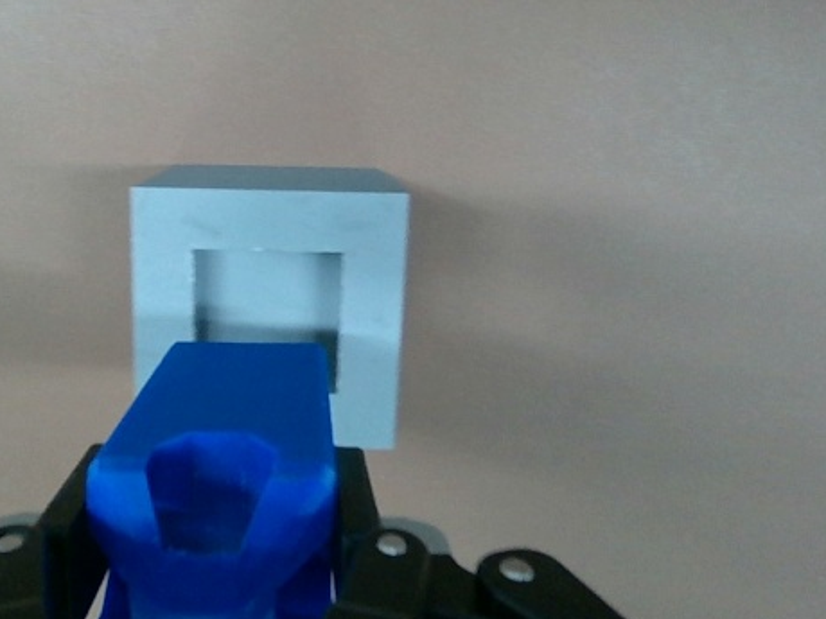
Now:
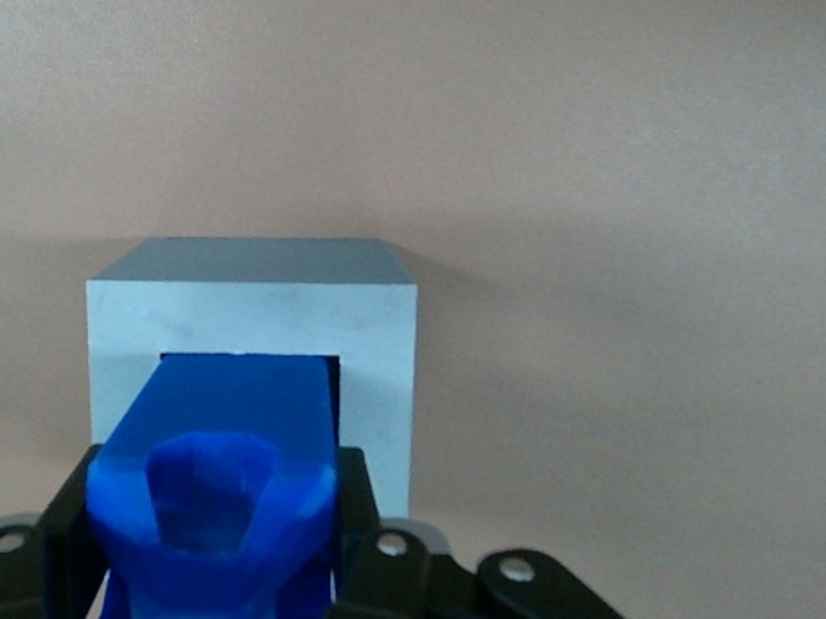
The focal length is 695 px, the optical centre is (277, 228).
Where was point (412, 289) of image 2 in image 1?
[403, 200]
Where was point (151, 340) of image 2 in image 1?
[186, 239]
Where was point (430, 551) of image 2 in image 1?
on the gripper
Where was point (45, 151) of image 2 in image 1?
[79, 89]
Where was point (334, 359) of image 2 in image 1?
[339, 257]
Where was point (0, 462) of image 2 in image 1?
[42, 367]
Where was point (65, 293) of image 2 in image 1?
[98, 216]
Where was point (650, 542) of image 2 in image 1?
[611, 431]
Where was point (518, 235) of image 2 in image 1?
[498, 162]
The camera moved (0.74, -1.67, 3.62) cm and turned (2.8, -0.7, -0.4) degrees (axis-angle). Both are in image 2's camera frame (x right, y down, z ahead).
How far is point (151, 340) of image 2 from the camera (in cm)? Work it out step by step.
Same point in image 1: (186, 239)
Lens distortion: small
Corrected for the turn = (186, 239) rotated by (-2.8, 0.7, 0.4) degrees = (194, 272)
Shift in y = 272 − 340 = -68 px
Pixels from centre = 272 − 228 = 44 px
Depth = (focal length × move down − pixels from centre × move ahead) / shift = (695 × (-1.67) − 44 × 3.62) / (-68) = (-1160.65 − 159.28) / (-68) = -1319.93 / (-68) = 19.4 cm
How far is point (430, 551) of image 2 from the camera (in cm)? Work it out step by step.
Same point in image 1: it moves with the camera, so can't triangulate
Estimated depth ≈ 10.6 cm
